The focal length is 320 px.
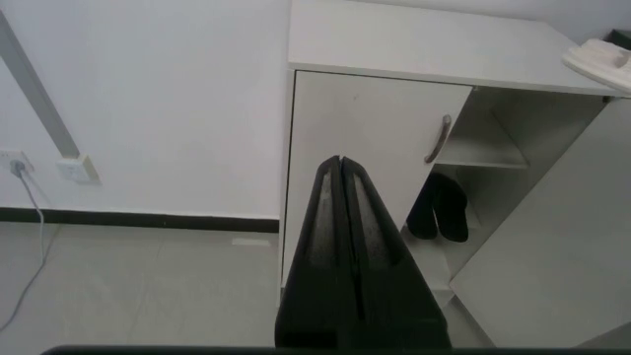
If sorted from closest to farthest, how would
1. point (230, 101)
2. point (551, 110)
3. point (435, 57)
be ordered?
point (435, 57) → point (551, 110) → point (230, 101)

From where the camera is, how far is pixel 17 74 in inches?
25.53

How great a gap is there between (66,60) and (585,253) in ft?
3.41

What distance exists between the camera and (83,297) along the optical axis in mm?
888

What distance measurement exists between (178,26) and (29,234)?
85.7 centimetres

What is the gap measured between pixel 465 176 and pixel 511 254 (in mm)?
235

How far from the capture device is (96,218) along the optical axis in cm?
100.6

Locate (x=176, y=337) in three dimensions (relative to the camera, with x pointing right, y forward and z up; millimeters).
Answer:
(-356, 838, -409)

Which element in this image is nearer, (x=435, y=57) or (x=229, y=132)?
(x=435, y=57)

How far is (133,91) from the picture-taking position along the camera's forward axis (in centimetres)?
70.3

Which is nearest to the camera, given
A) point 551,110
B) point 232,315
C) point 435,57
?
point 435,57

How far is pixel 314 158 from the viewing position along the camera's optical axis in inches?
18.96

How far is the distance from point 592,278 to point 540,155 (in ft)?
0.75

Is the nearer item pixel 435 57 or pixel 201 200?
pixel 435 57

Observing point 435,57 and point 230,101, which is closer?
point 435,57

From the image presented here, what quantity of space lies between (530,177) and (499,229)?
127 millimetres

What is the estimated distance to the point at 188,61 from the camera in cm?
66.0

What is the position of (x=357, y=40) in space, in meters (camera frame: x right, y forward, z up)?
(0.058, 0.433, 0.187)

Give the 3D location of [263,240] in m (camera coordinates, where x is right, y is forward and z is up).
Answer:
(-0.164, 1.061, -0.194)

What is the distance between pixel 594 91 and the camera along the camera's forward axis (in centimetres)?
43.3

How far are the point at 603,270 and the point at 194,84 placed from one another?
2.749 ft

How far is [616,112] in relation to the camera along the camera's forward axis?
461 millimetres

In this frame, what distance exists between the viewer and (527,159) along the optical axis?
25.07 inches
